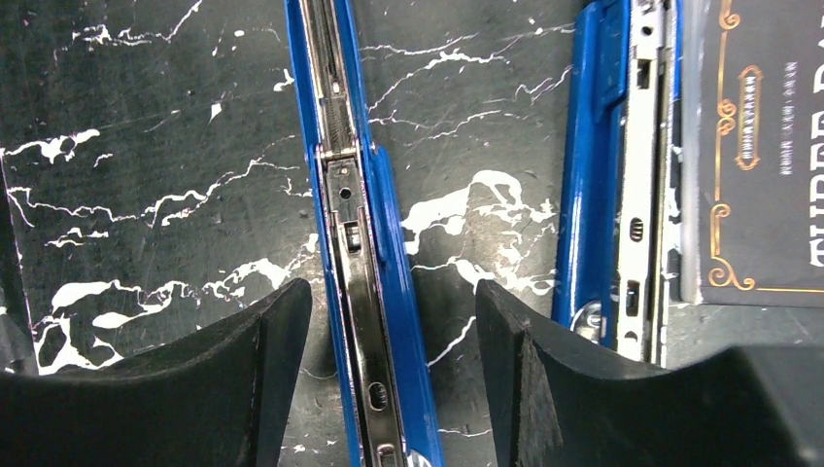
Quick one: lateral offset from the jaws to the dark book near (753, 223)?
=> Laterally, the dark book near (753, 223) lies away from the gripper tips by 13.9 cm to the right.
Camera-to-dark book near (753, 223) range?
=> In this image, the depth of the dark book near (753, 223) is roughly 16.0 cm.
